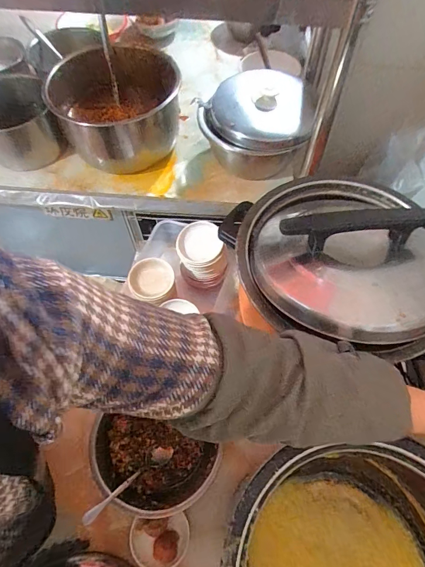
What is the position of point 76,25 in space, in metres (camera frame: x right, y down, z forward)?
(-0.365, -0.692, 0.947)

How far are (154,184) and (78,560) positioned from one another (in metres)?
0.743

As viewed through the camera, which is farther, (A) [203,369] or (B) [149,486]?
(B) [149,486]

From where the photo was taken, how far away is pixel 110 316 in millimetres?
250

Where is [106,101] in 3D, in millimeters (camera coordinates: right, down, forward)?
(-274, -468, 909)

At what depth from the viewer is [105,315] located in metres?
0.247

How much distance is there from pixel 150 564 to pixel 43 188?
784 millimetres

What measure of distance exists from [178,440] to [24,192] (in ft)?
2.185

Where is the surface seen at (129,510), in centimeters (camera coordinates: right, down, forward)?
(-12.4, 33.7, 52.4)

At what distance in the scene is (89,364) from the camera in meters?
0.235

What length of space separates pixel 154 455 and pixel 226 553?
278 millimetres

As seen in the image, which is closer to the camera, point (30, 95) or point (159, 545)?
point (159, 545)

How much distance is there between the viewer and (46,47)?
3.058 ft

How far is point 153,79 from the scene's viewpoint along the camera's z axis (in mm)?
916

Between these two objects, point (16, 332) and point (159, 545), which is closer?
point (16, 332)

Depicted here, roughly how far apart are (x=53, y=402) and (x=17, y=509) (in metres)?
0.101

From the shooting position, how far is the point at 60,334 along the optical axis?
0.208 m

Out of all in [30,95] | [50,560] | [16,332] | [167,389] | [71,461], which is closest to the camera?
[16,332]

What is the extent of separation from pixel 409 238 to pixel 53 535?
2.418 feet

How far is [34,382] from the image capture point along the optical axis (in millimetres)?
204

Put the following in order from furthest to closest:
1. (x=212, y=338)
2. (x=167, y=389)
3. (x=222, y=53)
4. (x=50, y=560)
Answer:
(x=222, y=53)
(x=50, y=560)
(x=212, y=338)
(x=167, y=389)

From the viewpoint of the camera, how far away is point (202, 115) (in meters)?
0.805

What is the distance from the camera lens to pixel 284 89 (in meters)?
0.880
